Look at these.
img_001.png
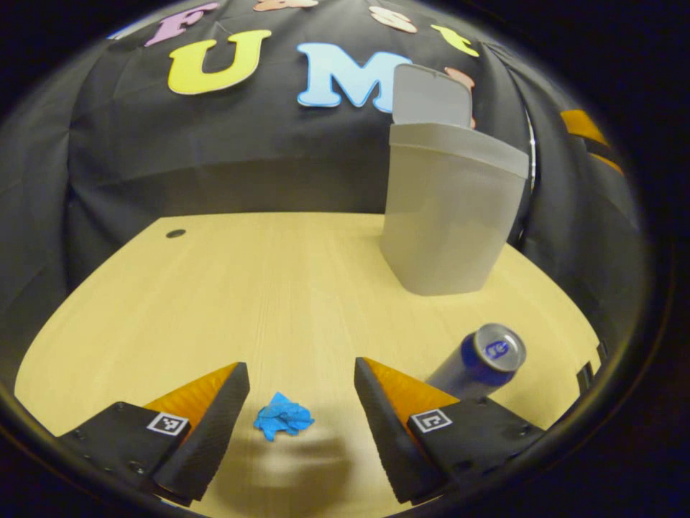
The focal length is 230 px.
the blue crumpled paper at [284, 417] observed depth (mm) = 152
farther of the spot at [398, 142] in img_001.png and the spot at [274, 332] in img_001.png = spot at [398, 142] in img_001.png
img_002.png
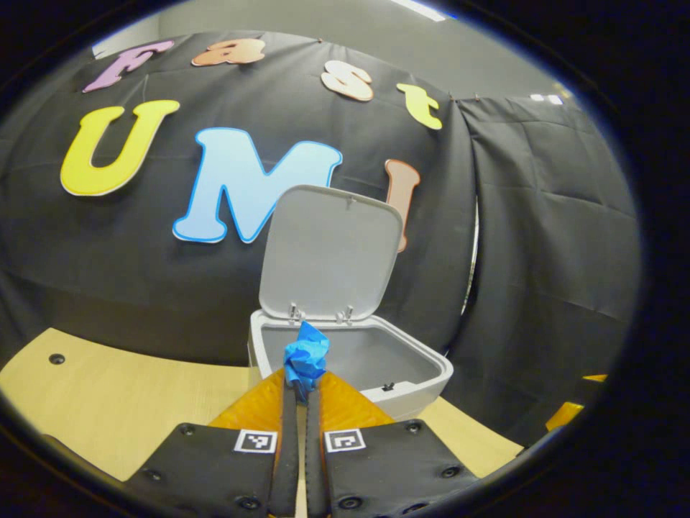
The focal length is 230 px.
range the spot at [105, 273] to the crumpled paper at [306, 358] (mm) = 585
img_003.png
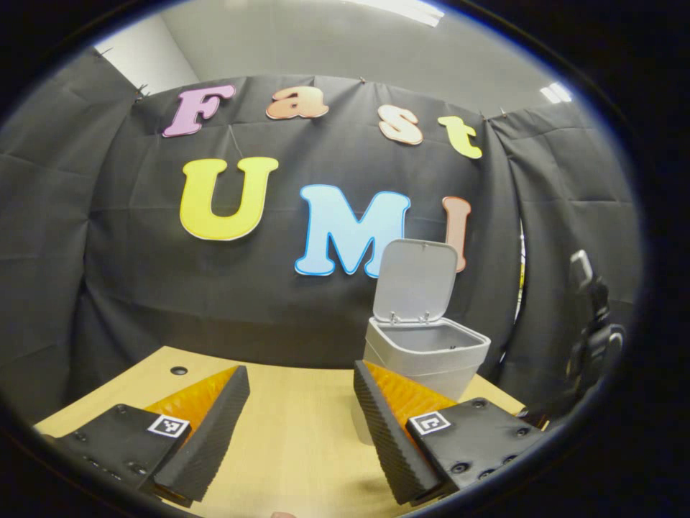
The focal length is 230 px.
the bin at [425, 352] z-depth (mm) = 312
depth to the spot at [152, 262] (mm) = 600
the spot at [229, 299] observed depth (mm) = 678
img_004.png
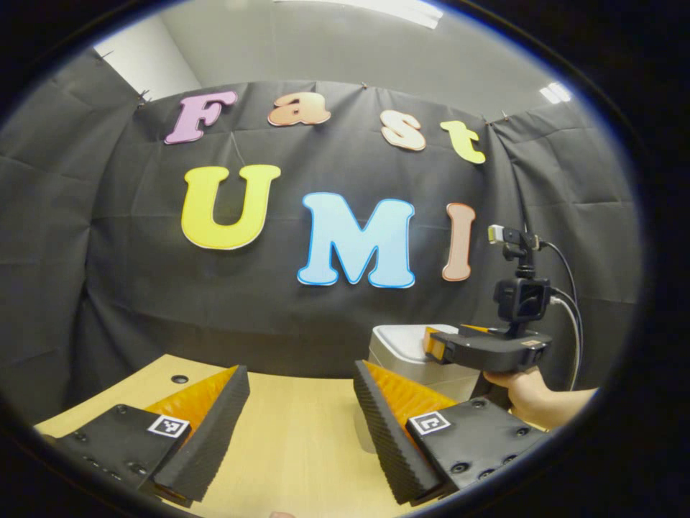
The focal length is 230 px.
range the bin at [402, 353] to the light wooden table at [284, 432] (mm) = 372
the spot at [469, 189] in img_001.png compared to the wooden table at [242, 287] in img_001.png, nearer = spot at [469, 189] in img_001.png
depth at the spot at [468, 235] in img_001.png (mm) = 320
